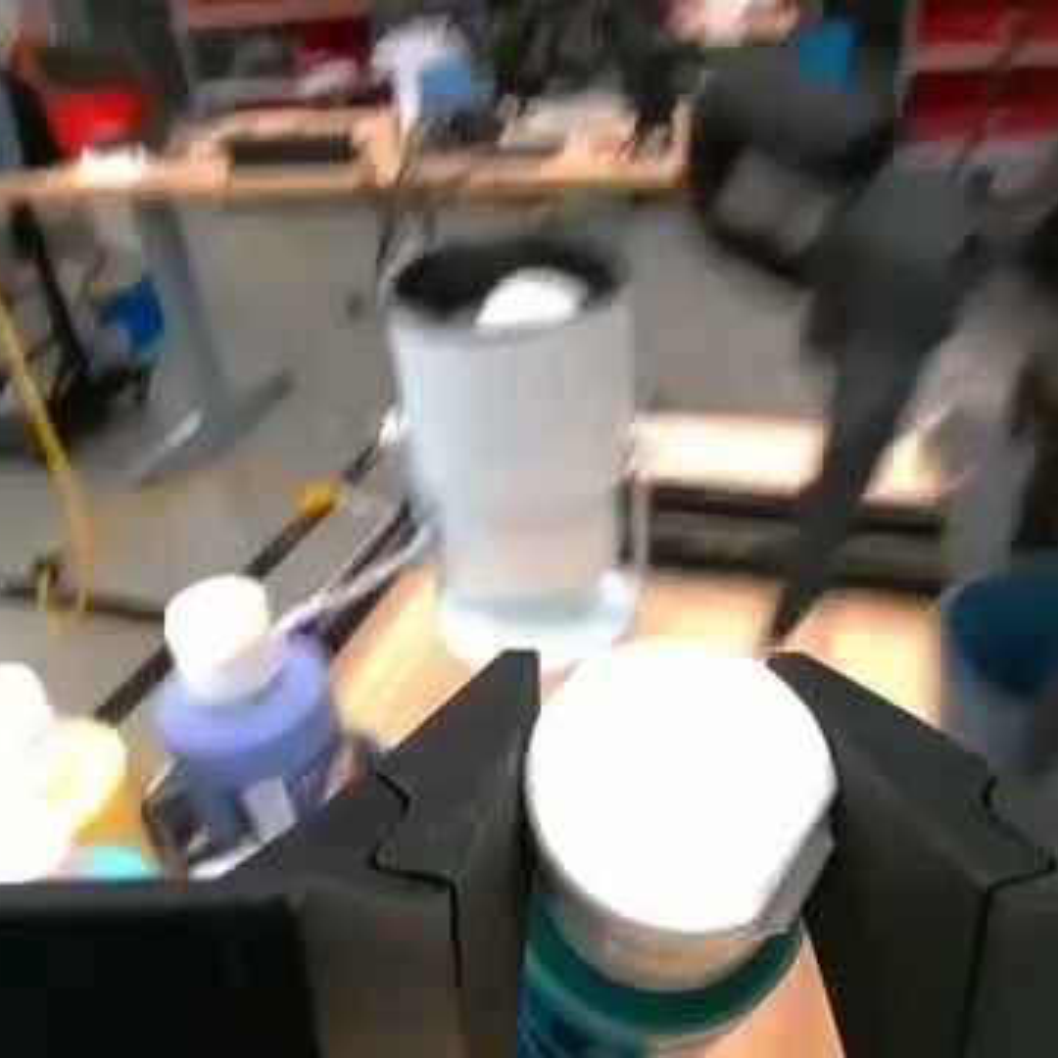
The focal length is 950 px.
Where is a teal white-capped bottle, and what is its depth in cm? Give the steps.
Location: (674, 794)
Edge pixels: (535, 848), (829, 852)
Size in pixels = sqrt((829 - 535)**2 + (852 - 848)**2) = 294 px
True size ~ 2.6 cm
Distance from the camera = focal length * true size / size in pixels = 950 * 2.6 / 294 = 8.4 cm
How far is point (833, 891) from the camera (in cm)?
8.4
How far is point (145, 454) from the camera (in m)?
2.643
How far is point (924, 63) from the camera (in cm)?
357.6
